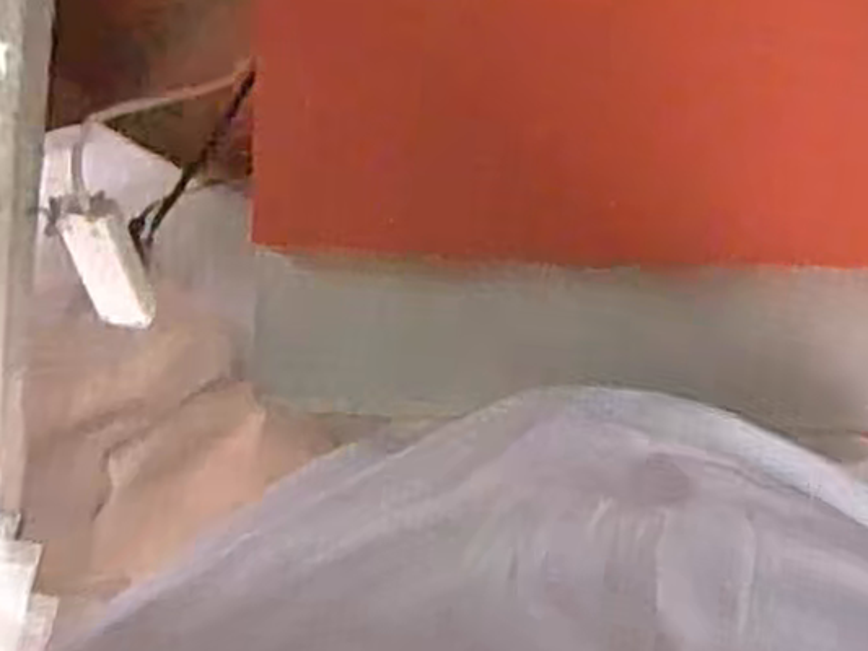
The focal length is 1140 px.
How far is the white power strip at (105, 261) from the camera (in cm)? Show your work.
Edge pixels: (84, 211), (136, 329)
True size ≈ 9.5 cm
Size in pixels = √((136 − 84)² + (329 − 211)²) = 129 px
Distance = focal length × true size ÷ size in pixels = 1140 × 9.5 ÷ 129 = 84.0 cm
